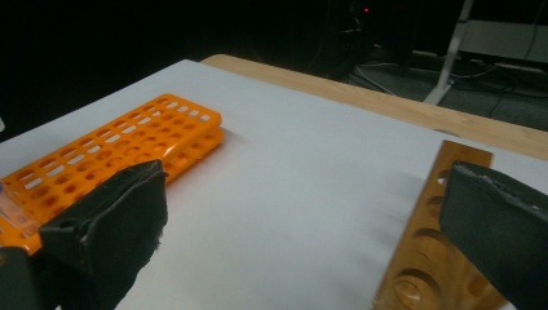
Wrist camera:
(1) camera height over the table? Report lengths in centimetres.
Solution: 23.7 cm
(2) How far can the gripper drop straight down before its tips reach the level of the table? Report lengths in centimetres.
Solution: 15.9 cm
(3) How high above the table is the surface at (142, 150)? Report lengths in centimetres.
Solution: 4.8 cm
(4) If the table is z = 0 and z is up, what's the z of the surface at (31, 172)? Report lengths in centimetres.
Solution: 4.6 cm
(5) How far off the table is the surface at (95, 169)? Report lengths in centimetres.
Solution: 4.8 cm
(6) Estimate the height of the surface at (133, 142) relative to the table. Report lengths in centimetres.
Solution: 4.9 cm
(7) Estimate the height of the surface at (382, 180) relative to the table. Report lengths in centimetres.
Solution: 0.0 cm
